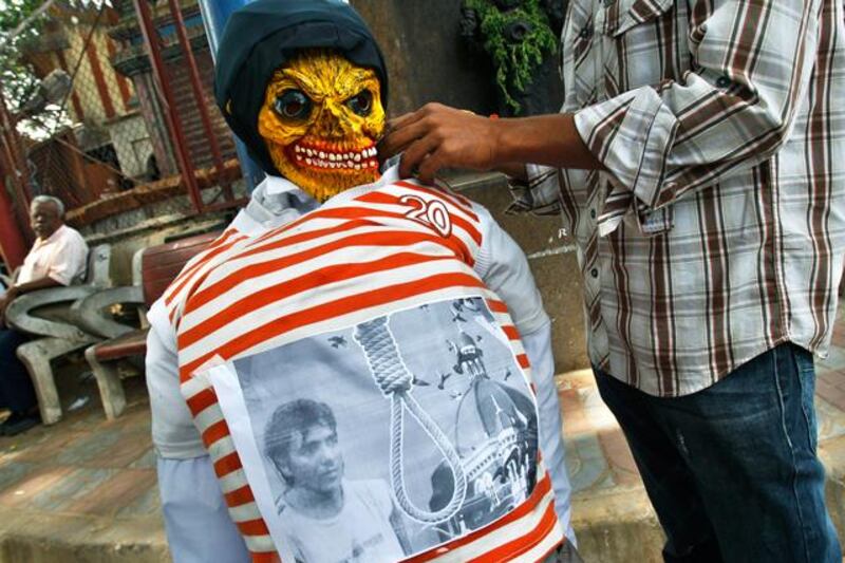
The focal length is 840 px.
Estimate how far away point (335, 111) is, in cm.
118.6
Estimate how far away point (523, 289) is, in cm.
126.4
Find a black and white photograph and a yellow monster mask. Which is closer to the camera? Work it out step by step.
Black and white photograph: pixel (391, 432), depth ≈ 101.4 cm
Yellow monster mask: pixel (323, 123), depth ≈ 120.2 cm
Compare the depths: 101.4 < 120.2
Closer: black and white photograph
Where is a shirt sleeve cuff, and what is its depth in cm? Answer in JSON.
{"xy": [631, 139], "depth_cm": 105.1}
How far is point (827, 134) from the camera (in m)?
1.071
